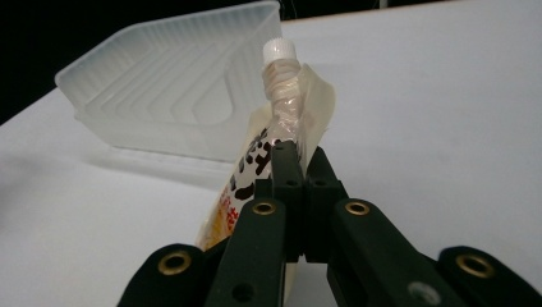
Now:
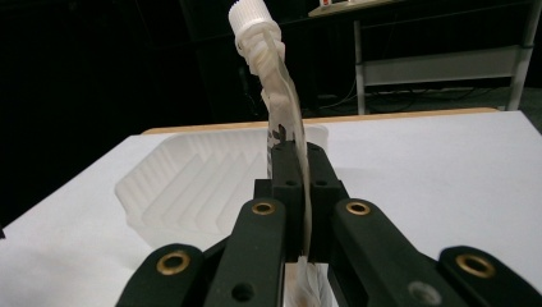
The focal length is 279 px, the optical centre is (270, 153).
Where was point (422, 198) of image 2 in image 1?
[387, 89]
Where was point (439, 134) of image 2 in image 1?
[432, 22]
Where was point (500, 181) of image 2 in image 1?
[485, 67]
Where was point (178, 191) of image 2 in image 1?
[124, 84]
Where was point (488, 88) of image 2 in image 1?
out of view
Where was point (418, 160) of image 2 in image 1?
[398, 51]
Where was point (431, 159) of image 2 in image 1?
[413, 48]
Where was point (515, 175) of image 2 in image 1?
[506, 60]
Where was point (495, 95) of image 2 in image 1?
out of view
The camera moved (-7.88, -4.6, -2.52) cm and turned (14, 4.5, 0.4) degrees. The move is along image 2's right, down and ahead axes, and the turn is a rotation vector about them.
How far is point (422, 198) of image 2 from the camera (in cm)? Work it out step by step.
In image 1: (387, 89)
Lens distortion: small
Corrected for the turn = (387, 89) rotated by (-14, -4.5, -0.4) degrees = (359, 158)
Shift in x = 359 - 422 = -63 px
Pixels from centre = 359 - 270 = 89 px
Depth = (focal length × move right - pixels from centre × move ahead) / shift = (279 × (-7.88) - 89 × (-2.52)) / (-63) = (-2198.52 - (-224.28)) / (-63) = -1974.24 / (-63) = 31.3 cm
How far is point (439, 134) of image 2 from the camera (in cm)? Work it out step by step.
In image 1: (432, 22)
Lens distortion: small
Corrected for the turn = (432, 22) rotated by (-14, -4.5, -0.4) degrees = (392, 100)
Shift in x = 392 - 439 = -47 px
Pixels from centre = 392 - 270 = 122 px
Depth = (focal length × move right - pixels from centre × move ahead) / shift = (279 × (-7.88) - 122 × (-2.52)) / (-47) = (-2198.52 - (-307.44)) / (-47) = -1891.08 / (-47) = 40.2 cm
